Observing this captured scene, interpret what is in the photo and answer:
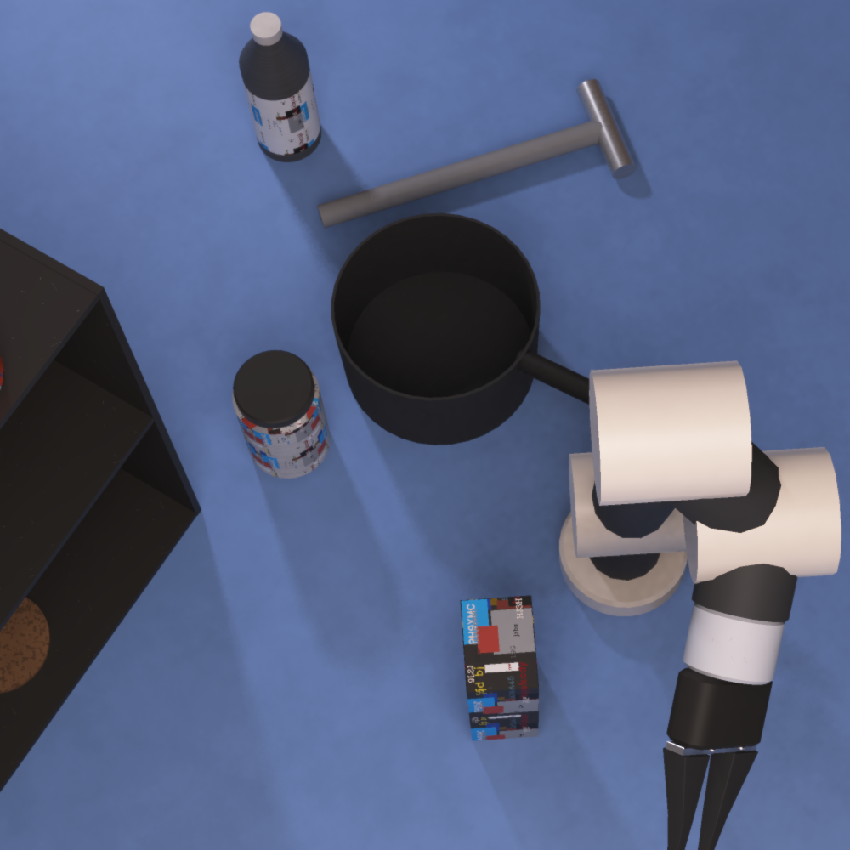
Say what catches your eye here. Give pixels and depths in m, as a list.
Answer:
- hammer (497, 162): 2.019 m
- box (501, 667): 1.657 m

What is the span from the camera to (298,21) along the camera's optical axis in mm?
2130

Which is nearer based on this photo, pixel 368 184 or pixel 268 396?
pixel 268 396

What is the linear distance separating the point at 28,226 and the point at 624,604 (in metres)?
0.747

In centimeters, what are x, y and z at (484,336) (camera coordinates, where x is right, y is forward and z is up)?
(6.0, 196.3, 9.0)

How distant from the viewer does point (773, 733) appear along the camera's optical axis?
1.792 metres

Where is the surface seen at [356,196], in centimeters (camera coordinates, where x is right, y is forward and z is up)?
(-7.1, 201.0, 23.6)

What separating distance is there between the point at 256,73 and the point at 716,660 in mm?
833

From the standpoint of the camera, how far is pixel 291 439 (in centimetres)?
182.6

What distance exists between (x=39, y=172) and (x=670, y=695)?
86.3 cm

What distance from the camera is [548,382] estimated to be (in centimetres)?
182.0

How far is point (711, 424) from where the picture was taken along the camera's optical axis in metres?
1.288

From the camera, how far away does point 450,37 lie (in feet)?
6.927

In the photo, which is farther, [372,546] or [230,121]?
[230,121]

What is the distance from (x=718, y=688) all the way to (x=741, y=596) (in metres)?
0.068

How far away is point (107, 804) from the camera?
70.77 inches

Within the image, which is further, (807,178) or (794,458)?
(807,178)

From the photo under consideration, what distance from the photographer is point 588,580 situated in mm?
1823
